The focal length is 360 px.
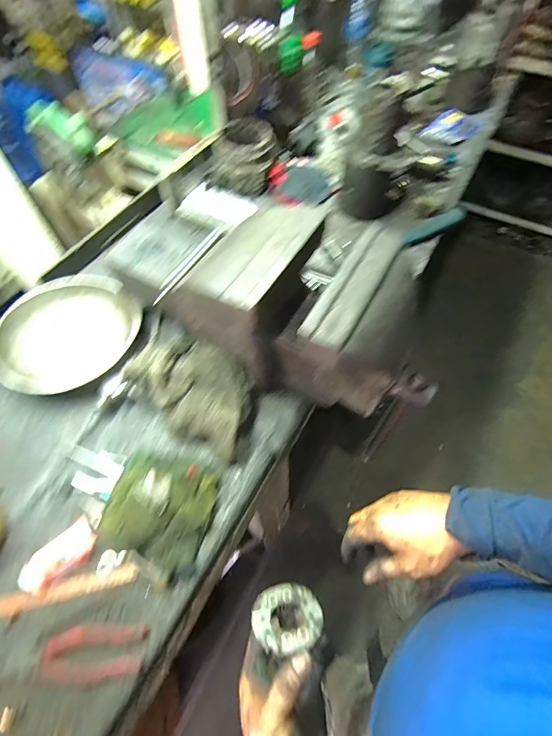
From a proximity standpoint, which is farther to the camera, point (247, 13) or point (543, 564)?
point (247, 13)

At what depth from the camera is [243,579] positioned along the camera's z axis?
119.6 centimetres

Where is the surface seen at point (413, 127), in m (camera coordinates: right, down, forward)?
(0.384, -0.672, 1.013)

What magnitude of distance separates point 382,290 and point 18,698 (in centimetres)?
67.9

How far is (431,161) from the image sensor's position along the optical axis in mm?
902

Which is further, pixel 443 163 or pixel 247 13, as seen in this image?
pixel 443 163

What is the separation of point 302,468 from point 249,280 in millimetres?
1080

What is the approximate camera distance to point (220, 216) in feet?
2.911

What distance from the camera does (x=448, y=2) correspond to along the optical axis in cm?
156.7

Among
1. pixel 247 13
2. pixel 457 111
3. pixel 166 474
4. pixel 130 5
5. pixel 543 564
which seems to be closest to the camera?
pixel 543 564

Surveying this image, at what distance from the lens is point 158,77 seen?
4.436 ft

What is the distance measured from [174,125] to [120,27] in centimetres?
32.5

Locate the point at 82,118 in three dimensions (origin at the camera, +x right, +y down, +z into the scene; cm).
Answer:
(-46.4, -59.7, 86.5)

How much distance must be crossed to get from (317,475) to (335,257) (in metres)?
0.894

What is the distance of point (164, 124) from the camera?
1417 millimetres

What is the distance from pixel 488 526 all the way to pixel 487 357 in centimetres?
154.9

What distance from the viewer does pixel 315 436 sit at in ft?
4.564

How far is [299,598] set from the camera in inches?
15.04

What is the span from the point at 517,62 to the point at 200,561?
2.145m

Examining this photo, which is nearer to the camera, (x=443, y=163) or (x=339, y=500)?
(x=443, y=163)

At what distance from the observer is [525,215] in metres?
2.054

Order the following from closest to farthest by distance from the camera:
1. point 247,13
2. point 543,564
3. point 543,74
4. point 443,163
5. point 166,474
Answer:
point 543,564 → point 166,474 → point 247,13 → point 443,163 → point 543,74

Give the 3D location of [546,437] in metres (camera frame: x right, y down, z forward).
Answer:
(1.142, 0.292, 1.524)
